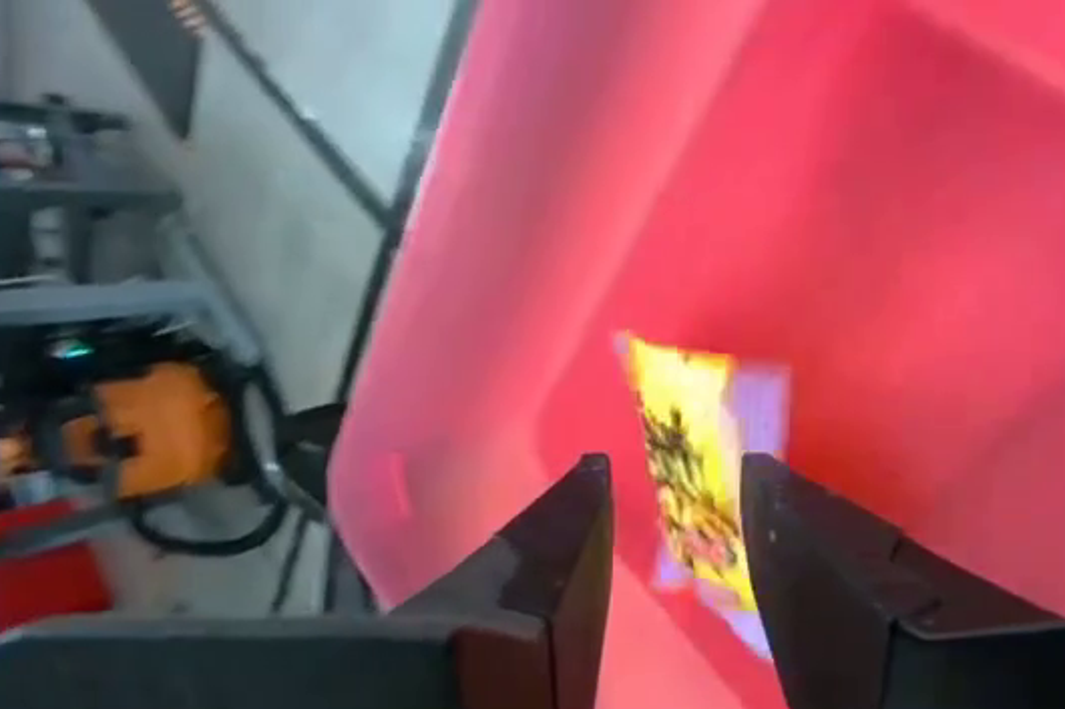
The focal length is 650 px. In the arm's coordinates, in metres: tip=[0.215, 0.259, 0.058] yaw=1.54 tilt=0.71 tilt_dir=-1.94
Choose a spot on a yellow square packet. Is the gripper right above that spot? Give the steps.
Yellow square packet: pixel (698, 493)
Where the gripper would land: (825, 419)
Gap right in the picture ≈ -0.020 m
Gap up in the picture ≈ -0.016 m
Picture right, in the arm's axes = (cos(yaw), sin(yaw)) = (cos(1.54), sin(1.54)) = (0.031, 1.000)
Picture up, in the arm's axes = (-sin(yaw), cos(yaw)) = (-1.000, 0.031)
Move = gap right · picture right + gap up · picture up = -0.020 · (0.031, 1.000) + (-0.016) · (-1.000, 0.031) = (0.015, -0.020) m
New position = tip + move = (0.215, 0.259) + (0.015, -0.020) = (0.230, 0.239) m
Distance to move = √(0.015² + (-0.020)²) = 0.025 m
Lined up (within 0.02 m)? 0.025 ≥ 0.02, so no
